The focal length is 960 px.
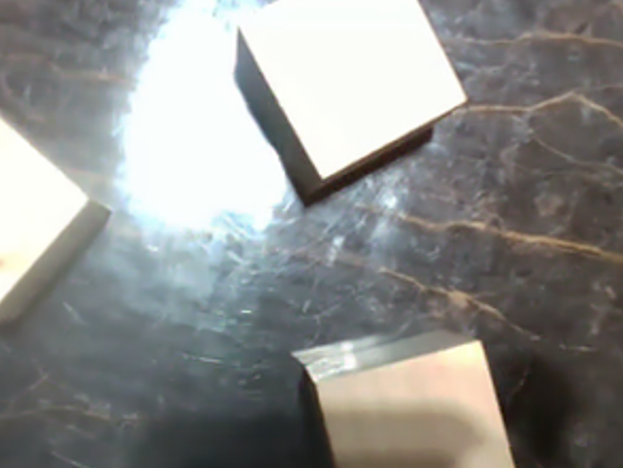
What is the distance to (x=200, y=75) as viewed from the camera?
0.320m

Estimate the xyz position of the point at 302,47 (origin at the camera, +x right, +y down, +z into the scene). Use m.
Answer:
(-0.003, -0.052, 0.275)

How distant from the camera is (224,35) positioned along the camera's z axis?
32.1cm

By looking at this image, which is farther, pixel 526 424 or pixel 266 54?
pixel 526 424

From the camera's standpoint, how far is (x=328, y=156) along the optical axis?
275 millimetres

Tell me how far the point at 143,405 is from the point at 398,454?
0.091 meters

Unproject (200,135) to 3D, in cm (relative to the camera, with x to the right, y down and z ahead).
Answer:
(-3.7, -3.3, 31.9)

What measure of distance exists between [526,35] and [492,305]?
0.090 metres

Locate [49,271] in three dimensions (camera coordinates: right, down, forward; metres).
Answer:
(-0.081, 0.011, 0.293)

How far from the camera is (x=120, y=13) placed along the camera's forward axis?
0.318m

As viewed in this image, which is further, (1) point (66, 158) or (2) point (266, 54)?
(1) point (66, 158)

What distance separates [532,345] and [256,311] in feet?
0.304

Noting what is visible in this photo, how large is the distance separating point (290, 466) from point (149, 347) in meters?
0.061

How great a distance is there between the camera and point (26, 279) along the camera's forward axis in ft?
0.898

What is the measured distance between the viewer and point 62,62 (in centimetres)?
31.6

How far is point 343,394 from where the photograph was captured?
269 mm

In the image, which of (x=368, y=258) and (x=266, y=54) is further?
(x=368, y=258)

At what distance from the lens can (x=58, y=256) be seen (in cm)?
28.9

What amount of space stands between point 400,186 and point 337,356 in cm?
6.1

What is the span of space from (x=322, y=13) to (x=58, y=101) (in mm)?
96

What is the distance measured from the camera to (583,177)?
1.082 ft
